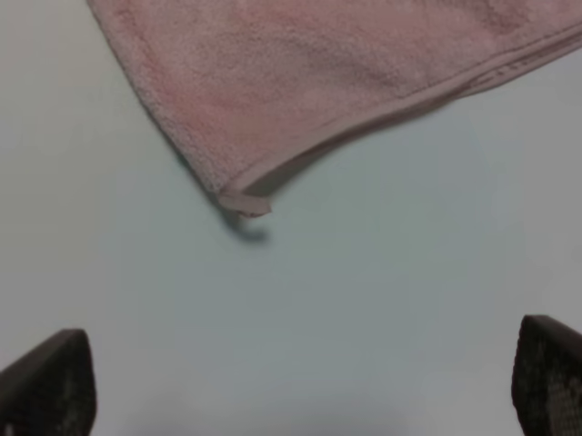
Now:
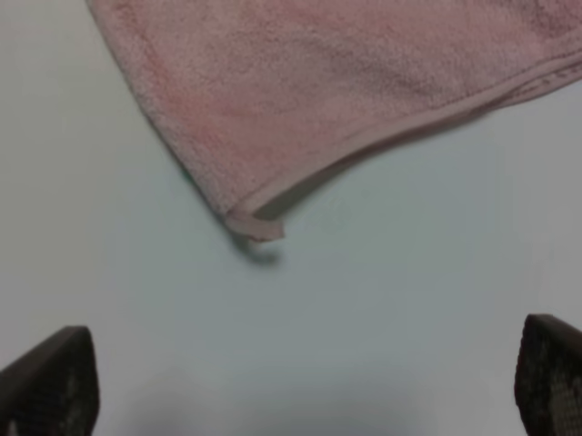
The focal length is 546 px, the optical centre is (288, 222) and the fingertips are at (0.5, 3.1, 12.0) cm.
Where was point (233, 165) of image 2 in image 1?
[224, 148]
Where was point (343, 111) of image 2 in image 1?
[320, 101]
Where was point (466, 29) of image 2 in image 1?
[426, 28]
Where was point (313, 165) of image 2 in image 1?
[295, 148]
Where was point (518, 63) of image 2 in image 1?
[473, 56]
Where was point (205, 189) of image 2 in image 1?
[200, 171]
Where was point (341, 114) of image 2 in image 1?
[319, 104]
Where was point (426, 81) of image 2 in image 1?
[392, 73]
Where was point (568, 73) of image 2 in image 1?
[519, 65]
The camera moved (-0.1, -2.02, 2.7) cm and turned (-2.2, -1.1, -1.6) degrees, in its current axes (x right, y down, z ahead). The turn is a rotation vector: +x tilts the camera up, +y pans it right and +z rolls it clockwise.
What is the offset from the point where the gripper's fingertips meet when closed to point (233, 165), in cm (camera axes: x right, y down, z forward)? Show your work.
In image 1: (224, 148)
Lens distortion: small
With the camera's turn undone = (224, 148) rotated by (2.2, 1.1, 1.6) degrees = (237, 125)
Parallax in y = 125 - 165 = -40 px
Pixels from centre = 125 - 222 = -97 px
Depth = (focal length * move down - pixels from centre * move ahead) / parallax = (546 * (-2.02) - (-97) * 2.7) / (-40) = (-1102.92 - (-261.9)) / (-40) = -841.02 / (-40) = 21.0 cm
Right of the camera = (x - centre x) * depth / focal length = (233 - 288) * 21.0 / 546 = -2.1 cm
Down from the camera = (y - centre y) * depth / focal length = (165 - 222) * 21.0 / 546 = -2.2 cm
From the fingertips = (right, down, depth) - fingertips = (-2.1, -2.2, 21.0) - (0.5, 3.1, 12.0) = (-2.6, -5.3, 9.0) cm
Between the fingers? no
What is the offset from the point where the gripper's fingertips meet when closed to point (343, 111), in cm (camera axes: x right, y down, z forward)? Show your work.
In image 1: (320, 101)
Lens distortion: small
With the camera's turn undone = (320, 101) rotated by (2.2, 1.1, 1.6) degrees = (335, 80)
Parallax in y = 80 - 111 = -31 px
Pixels from centre = 80 - 222 = -142 px
Depth = (focal length * move down - pixels from centre * move ahead) / parallax = (546 * (-2.02) - (-142) * 2.7) / (-31) = (-1102.92 - (-383.4)) / (-31) = -719.52 / (-31) = 23.2 cm
Right of the camera = (x - centre x) * depth / focal length = (343 - 288) * 23.2 / 546 = 2.3 cm
Down from the camera = (y - centre y) * depth / focal length = (111 - 222) * 23.2 / 546 = -4.7 cm
From the fingertips = (right, down, depth) - fingertips = (2.3, -4.7, 23.2) - (0.5, 3.1, 12.0) = (1.8, -7.8, 11.2) cm
Between the fingers? no
